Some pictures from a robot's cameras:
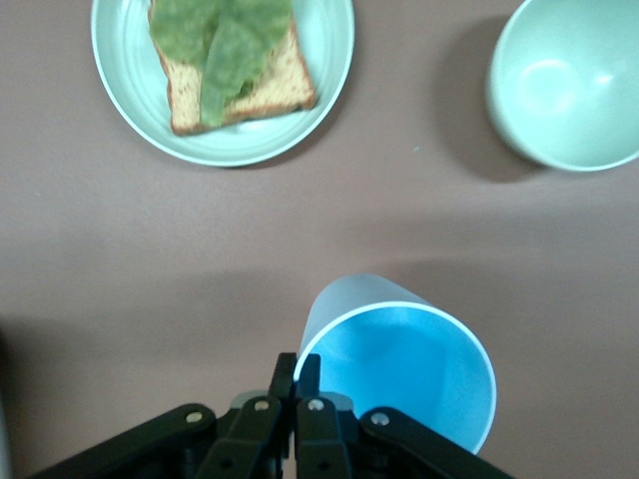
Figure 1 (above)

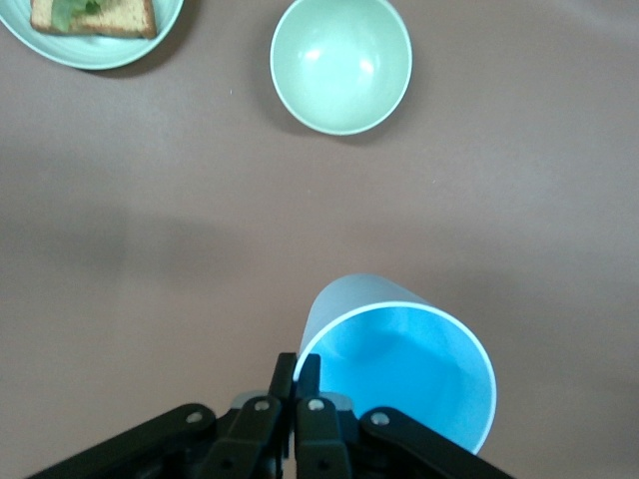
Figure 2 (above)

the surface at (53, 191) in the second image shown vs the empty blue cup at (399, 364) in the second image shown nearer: empty blue cup at (399, 364) in the second image shown
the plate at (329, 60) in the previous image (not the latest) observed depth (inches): 12.1
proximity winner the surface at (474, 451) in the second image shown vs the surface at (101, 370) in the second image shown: surface at (474, 451) in the second image shown
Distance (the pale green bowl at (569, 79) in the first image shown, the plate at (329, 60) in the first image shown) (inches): 7.6
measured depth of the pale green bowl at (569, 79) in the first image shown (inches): 12.2
